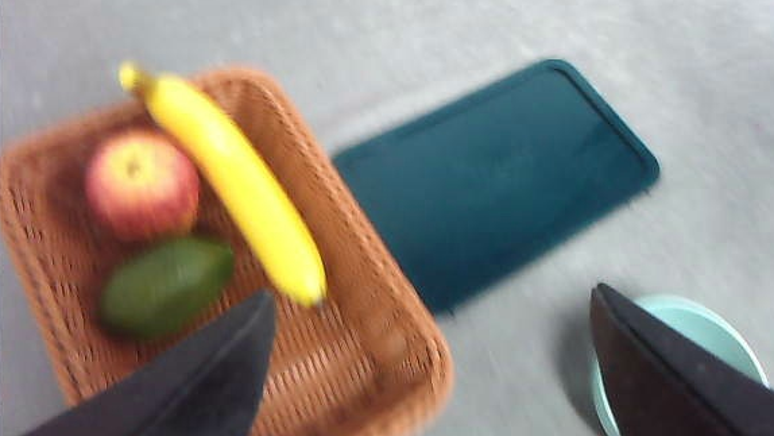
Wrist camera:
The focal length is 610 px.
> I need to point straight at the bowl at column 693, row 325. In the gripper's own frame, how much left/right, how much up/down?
The in-plane displacement from the gripper axis to the bowl at column 693, row 325 amounts to 7.6 inches right and 8.2 inches down.
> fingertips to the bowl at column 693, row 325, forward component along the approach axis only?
The bowl at column 693, row 325 lies ahead of the gripper tips, along the gripper axis, by 11.2 inches.
